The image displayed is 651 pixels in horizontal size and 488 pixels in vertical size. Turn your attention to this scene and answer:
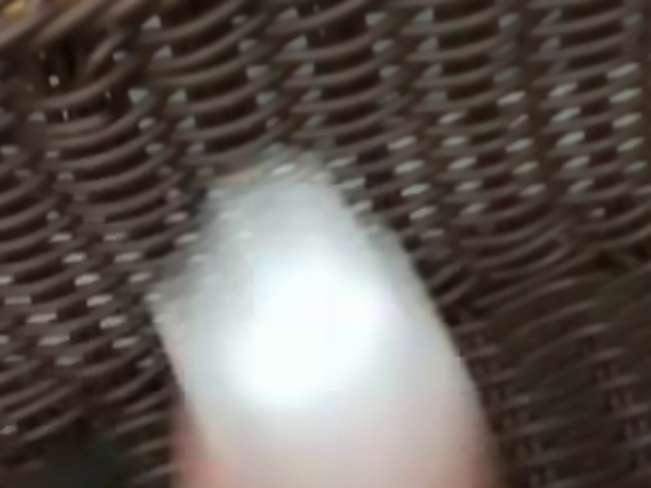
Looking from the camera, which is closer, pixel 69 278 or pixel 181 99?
pixel 181 99

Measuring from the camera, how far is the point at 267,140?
226 mm

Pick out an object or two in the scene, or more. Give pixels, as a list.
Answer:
- bottle (329,433)

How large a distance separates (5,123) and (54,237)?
3.0 cm

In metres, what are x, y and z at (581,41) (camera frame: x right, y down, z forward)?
(0.045, -0.036, 0.226)

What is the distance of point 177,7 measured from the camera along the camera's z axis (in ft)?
0.661

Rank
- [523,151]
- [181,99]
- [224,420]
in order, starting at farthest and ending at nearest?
[523,151]
[181,99]
[224,420]

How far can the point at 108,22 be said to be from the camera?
0.200m

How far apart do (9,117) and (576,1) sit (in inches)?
3.77

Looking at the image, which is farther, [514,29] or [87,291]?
[87,291]

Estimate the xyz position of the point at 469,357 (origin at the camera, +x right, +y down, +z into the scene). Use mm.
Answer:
(29, 23, 261)

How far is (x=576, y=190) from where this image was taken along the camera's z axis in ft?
0.829

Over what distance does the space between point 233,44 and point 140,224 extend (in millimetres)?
42

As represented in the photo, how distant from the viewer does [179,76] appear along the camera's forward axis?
21.1cm

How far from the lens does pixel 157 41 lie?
0.205 metres

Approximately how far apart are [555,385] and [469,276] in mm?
27

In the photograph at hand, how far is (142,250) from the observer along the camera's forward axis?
0.793 feet

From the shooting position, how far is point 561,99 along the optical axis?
23.5 cm
